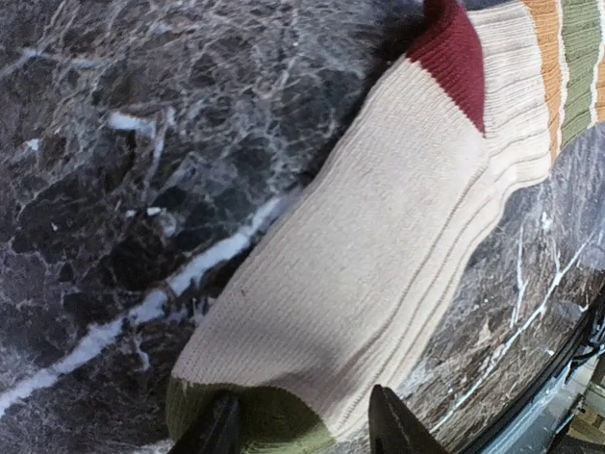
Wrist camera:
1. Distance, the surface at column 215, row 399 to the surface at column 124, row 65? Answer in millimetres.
Around 92 mm, point to point.
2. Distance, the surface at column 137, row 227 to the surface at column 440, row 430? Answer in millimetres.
Around 204 mm, point to point.
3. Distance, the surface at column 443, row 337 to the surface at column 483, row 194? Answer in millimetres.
Around 67 mm, point to point.
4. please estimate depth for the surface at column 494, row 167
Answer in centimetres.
11.7 cm, roughly.
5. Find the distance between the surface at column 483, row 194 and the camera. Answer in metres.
That's 0.117 m.
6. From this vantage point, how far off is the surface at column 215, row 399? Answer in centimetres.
I'd say 8.6 cm.
